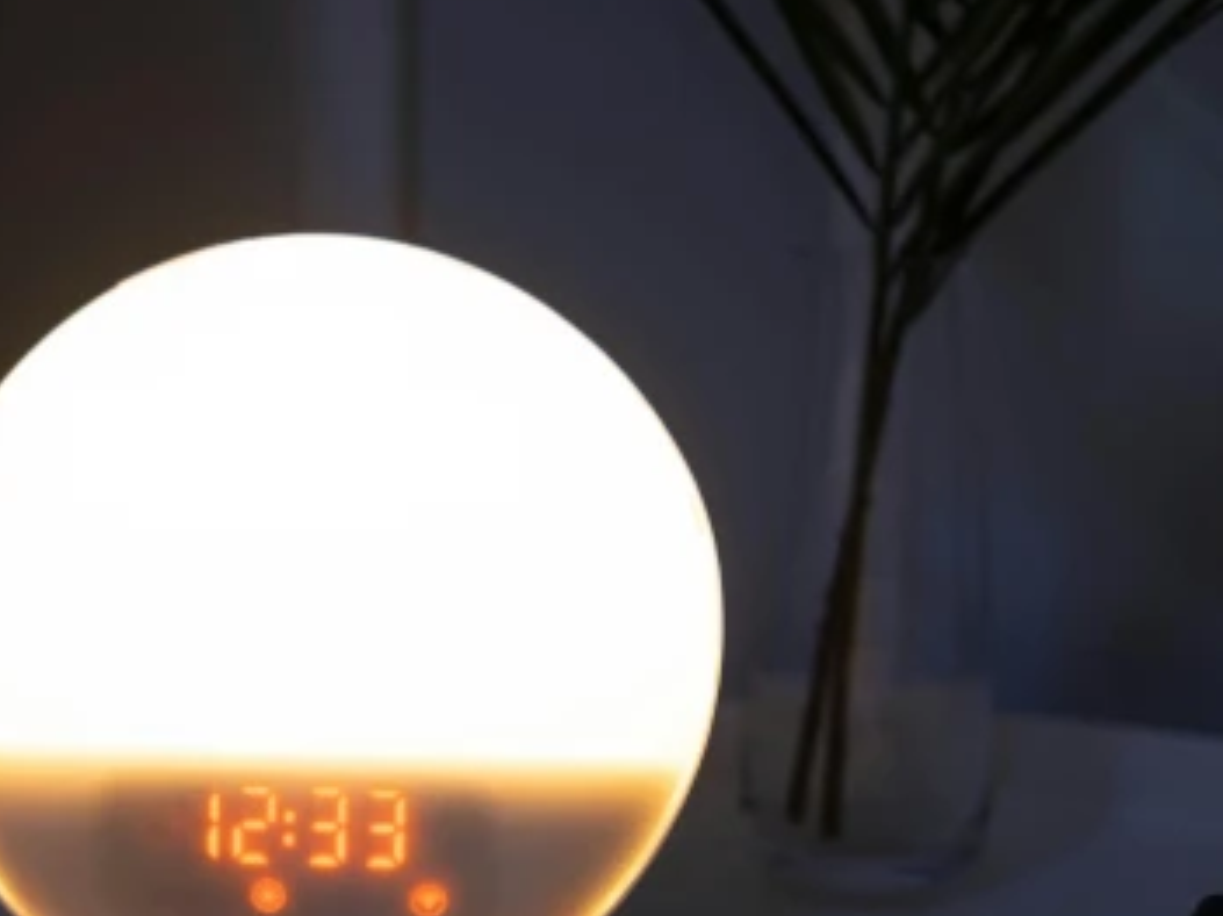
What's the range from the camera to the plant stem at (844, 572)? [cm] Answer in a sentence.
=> The distance from the camera to the plant stem at (844, 572) comes out to 99.2cm.
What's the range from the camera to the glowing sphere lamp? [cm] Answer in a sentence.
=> The distance from the camera to the glowing sphere lamp comes out to 86.7cm.
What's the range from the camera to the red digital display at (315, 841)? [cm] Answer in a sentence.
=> The distance from the camera to the red digital display at (315, 841) comes out to 87.8cm.
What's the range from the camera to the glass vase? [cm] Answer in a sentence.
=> The distance from the camera to the glass vase comes out to 102.0cm.
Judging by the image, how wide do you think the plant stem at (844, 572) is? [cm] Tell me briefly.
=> The estimated width of the plant stem at (844, 572) is 0.7cm.
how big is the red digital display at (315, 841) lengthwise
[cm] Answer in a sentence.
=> The span of the red digital display at (315, 841) along its longest direction is 5.4cm.
